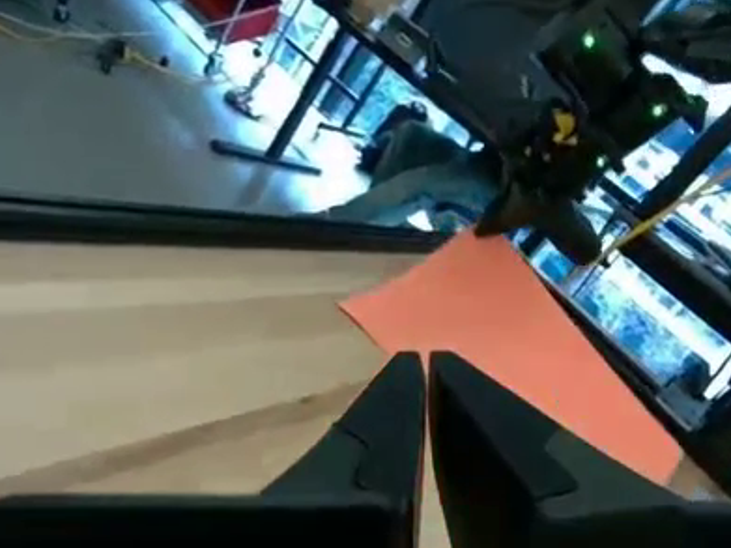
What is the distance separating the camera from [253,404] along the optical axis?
14.05 inches

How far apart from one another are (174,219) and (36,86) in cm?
241.0

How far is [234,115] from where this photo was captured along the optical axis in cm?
350.7

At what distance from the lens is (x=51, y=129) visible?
2.209 metres

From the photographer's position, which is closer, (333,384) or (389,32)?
(333,384)

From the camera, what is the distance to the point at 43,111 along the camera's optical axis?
228.3 cm

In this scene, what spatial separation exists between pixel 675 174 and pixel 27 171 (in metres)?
1.858

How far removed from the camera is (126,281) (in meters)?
0.375

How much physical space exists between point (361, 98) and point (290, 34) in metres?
0.613

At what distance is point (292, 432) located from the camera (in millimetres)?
358

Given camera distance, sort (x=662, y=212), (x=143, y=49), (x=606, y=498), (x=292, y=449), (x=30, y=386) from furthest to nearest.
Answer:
(x=143, y=49) → (x=662, y=212) → (x=292, y=449) → (x=30, y=386) → (x=606, y=498)

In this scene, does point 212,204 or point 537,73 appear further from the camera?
point 212,204

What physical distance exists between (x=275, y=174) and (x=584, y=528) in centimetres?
320.0

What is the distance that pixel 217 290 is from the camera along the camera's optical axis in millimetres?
428

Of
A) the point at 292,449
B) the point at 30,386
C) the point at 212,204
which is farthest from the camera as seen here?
the point at 212,204

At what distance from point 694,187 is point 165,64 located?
10.058ft

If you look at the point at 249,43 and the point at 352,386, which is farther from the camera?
the point at 249,43

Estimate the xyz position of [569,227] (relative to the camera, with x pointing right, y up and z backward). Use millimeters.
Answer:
(181, 42, -544)

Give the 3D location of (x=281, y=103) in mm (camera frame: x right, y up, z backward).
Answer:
(-540, 1084, -3861)

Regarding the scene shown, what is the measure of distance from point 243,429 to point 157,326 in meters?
0.083

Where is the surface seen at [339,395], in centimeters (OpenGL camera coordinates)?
(-1.8, -8.4, -41.7)

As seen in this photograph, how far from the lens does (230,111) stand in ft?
11.564

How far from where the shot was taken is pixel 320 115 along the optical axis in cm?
389.2
